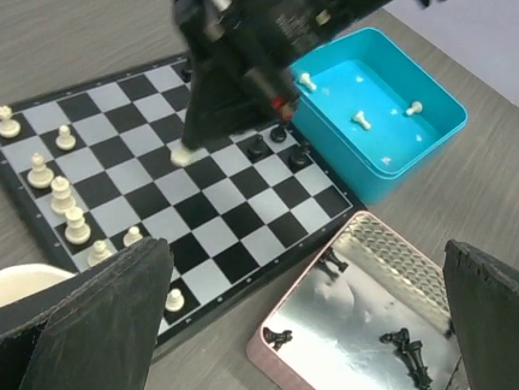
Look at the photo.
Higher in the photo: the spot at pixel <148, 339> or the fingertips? The fingertips.
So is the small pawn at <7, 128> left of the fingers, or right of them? left
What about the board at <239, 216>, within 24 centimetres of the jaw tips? No.
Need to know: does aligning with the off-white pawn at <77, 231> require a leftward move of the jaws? Yes.
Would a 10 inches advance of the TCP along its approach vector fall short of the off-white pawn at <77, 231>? No.
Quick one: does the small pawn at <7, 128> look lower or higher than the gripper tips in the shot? Higher.
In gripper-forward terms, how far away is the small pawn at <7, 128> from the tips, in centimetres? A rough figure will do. 24
